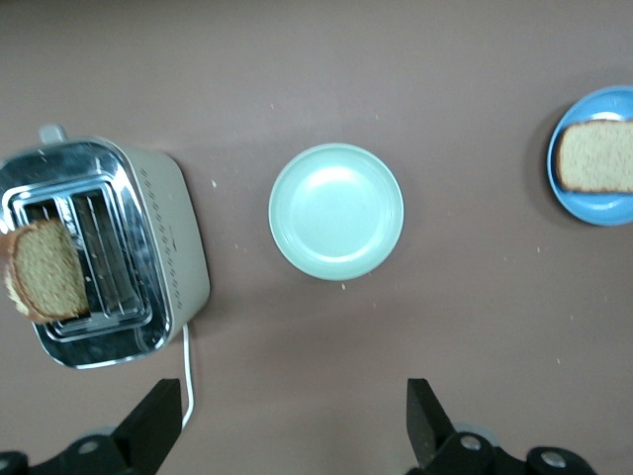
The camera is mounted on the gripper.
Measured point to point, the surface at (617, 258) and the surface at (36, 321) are 79 centimeters apart.
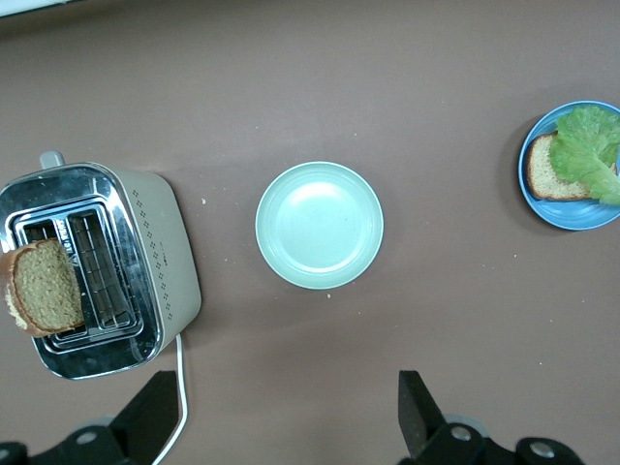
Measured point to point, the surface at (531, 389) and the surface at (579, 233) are 28 centimeters apart.
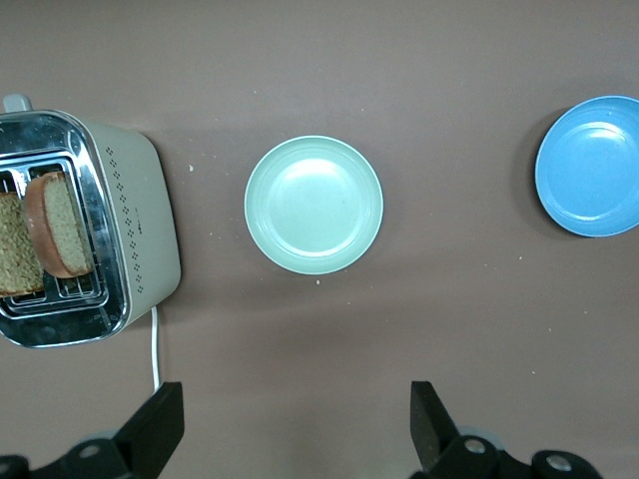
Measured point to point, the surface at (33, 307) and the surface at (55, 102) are 32 centimeters apart.
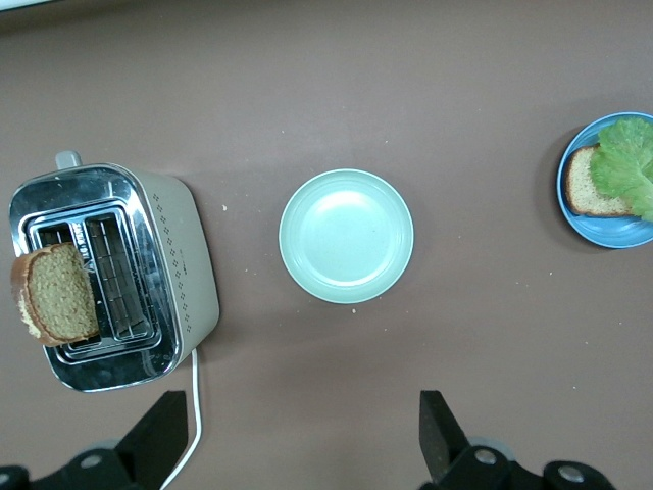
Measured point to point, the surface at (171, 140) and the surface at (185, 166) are 4 centimeters apart.
